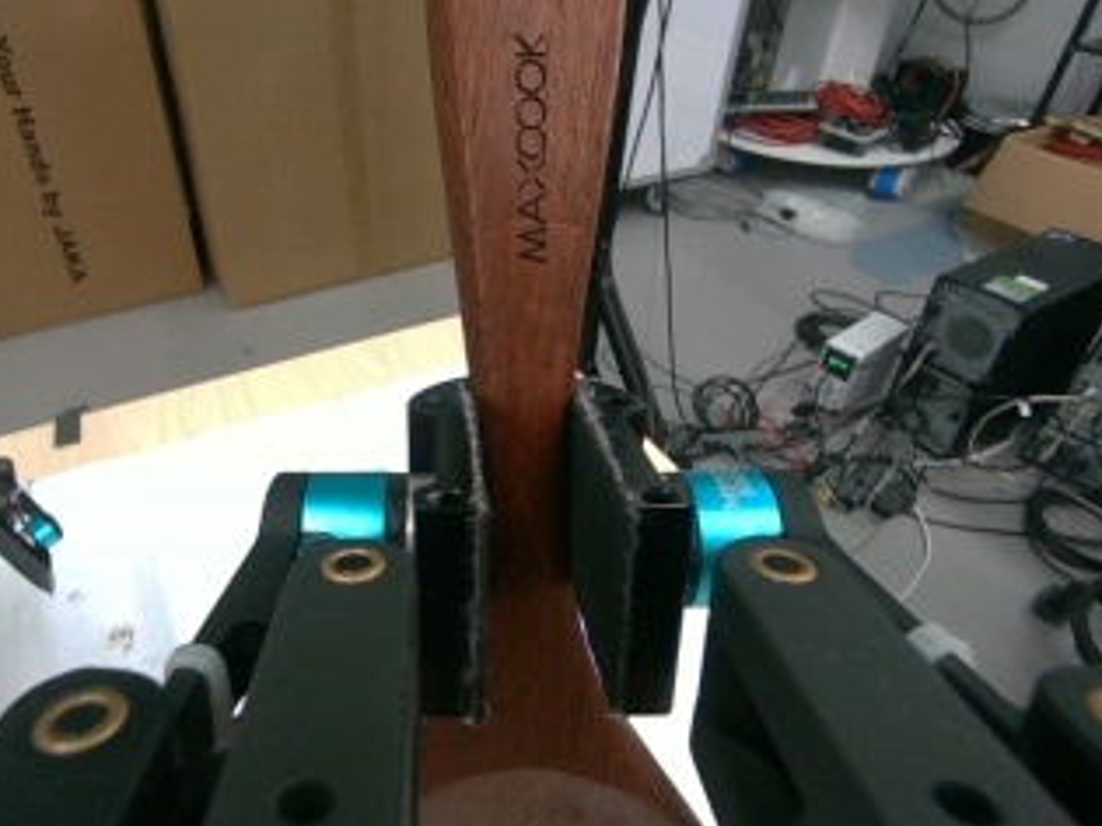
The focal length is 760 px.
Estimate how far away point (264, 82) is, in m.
1.742
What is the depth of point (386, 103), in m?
1.895
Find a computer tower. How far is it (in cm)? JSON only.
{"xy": [1016, 313], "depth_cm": 130.4}
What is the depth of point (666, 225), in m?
2.404
